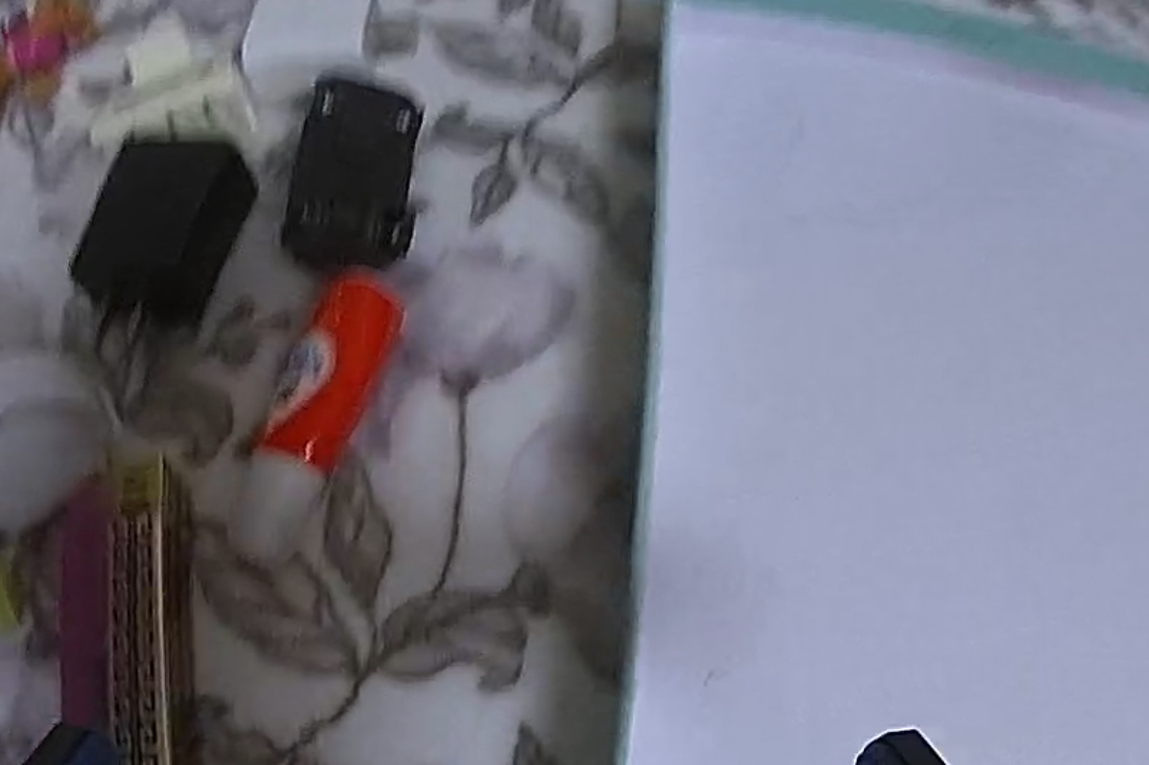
> A person stands across from the camera looking straight at it. To that person, is the gold-patterned bar at (x=156, y=626) on the right or left side of the orange-and-white tube at (x=335, y=368)?
right
> Panning a tight window horizontally from the small black toy car at (x=353, y=168) toward the gold-patterned bar at (x=156, y=626): is that a pan to the left or right?
left
